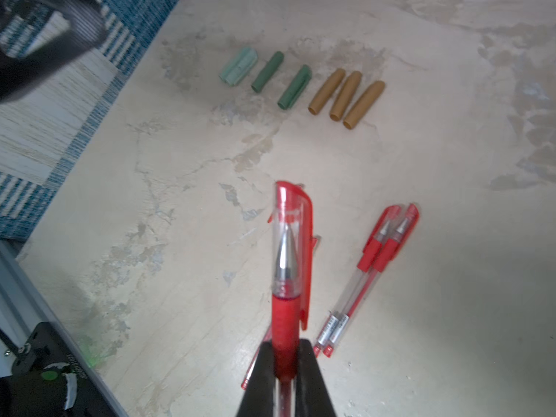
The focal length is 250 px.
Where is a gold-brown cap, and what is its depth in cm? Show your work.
Position in the image: (345, 99)
Edge pixels: (332, 120), (357, 71)
Size in pixels = √((357 − 332)² + (120 − 71)²) = 55 px
Actual size ≈ 6.1 cm
Distance from the camera = focal length × actual size / size in pixels = 250 × 6.1 / 55 = 27.7 cm
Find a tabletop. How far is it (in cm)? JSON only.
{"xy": [489, 285], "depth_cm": 20.1}
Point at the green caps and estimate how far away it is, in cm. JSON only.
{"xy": [294, 86], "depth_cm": 30.8}
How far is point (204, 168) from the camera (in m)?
0.33
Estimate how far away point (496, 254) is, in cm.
20.5
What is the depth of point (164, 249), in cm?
31.8
